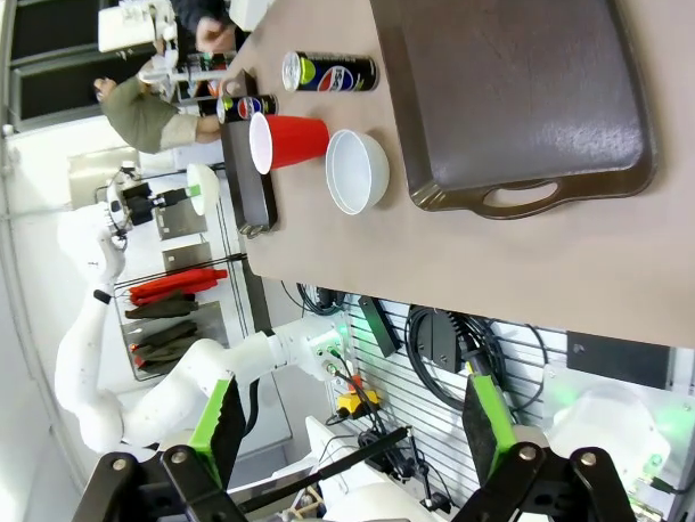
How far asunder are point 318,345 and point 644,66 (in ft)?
3.113

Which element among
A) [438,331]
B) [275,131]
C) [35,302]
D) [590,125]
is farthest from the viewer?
[35,302]

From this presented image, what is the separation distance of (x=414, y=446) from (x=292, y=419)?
3.872m

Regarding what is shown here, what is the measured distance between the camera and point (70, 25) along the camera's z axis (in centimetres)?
295.1

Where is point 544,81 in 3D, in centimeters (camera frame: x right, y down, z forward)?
(16.9, -15.5, 30.6)

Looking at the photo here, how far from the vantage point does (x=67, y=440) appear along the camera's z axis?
3156 mm

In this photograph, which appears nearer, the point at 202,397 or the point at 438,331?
the point at 438,331

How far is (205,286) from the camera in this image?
3.968 m

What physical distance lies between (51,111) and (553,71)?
4230 mm

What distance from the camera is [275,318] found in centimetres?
416.8

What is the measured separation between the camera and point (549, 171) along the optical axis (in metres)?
0.328

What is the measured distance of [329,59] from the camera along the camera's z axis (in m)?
0.464

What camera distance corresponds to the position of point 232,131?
3.532 ft

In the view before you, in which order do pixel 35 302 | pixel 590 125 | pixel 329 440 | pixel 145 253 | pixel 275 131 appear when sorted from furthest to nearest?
pixel 145 253
pixel 35 302
pixel 329 440
pixel 275 131
pixel 590 125

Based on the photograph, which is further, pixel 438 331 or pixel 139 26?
pixel 139 26

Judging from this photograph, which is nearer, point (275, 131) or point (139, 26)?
point (275, 131)

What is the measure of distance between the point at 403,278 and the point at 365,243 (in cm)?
9.7

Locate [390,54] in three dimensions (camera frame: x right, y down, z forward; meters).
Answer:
(0.050, -0.243, 0.443)

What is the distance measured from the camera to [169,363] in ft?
12.463

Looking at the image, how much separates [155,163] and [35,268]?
1.550 metres

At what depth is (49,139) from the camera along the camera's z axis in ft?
9.993

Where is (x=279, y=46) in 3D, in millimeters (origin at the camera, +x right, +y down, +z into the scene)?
(-133, -423, 733)

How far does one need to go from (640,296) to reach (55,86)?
14.535ft
